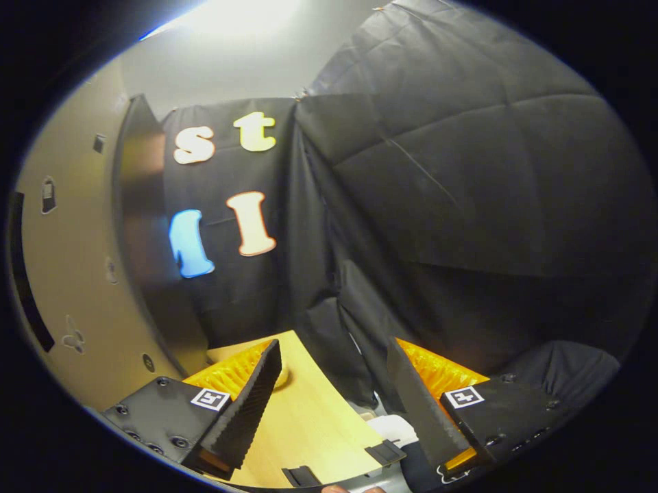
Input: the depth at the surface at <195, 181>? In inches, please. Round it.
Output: Its depth is about 26 in.
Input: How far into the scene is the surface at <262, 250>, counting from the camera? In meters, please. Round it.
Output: 0.80 m from the camera.
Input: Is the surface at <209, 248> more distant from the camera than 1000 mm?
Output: no
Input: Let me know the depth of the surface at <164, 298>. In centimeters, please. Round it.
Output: Around 34 cm.
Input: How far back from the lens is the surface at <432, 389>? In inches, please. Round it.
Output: It's 3 in away.
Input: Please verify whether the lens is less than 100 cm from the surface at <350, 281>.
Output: yes
